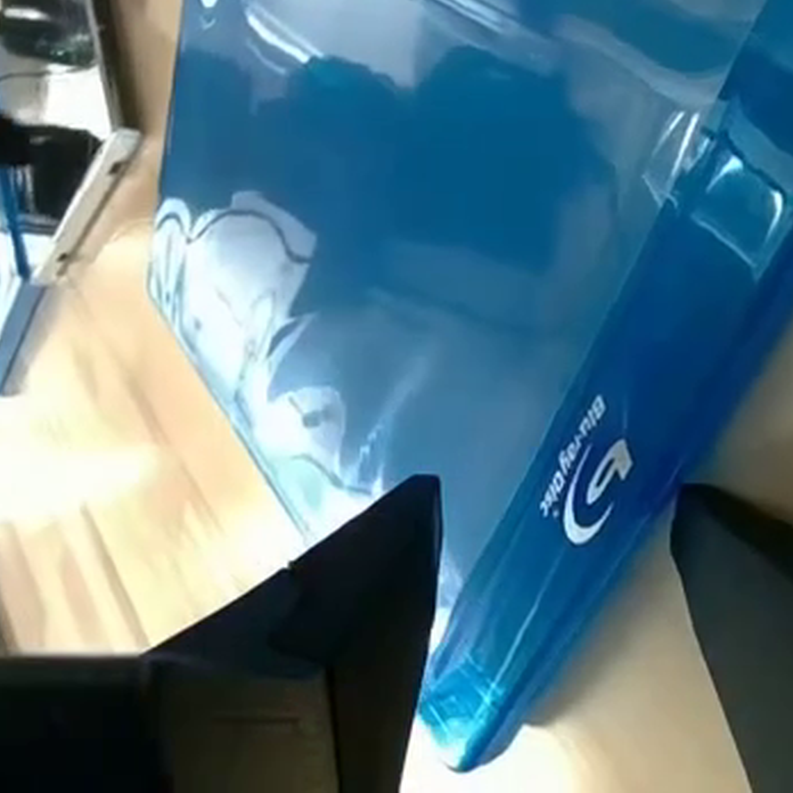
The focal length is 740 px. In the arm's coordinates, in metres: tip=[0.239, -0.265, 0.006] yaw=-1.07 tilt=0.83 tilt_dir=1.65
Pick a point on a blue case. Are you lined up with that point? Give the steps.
Blue case: at (520, 176)
Spot straight below the gripper: (576, 517)
Gap right in the picture ≈ -0.012 m
Gap up in the picture ≈ 0.052 m
Picture right, in the arm's axes = (cos(yaw), sin(yaw)) = (cos(-1.07), sin(-1.07)) = (0.480, -0.877)
Picture up, in the arm's axes = (-sin(yaw), cos(yaw)) = (0.877, 0.480)
Move = gap right * picture right + gap up * picture up = -0.012 * (0.480, -0.877) + 0.052 * (0.877, 0.480) = (0.040, 0.035) m
New position = tip + move = (0.239, -0.265) + (0.040, 0.035) = (0.279, -0.230) m
Distance to move = sqrt(0.040^2 + 0.035^2) = 0.053 m
Lined up (within 0.02 m)? 0.053 >= 0.02, so no
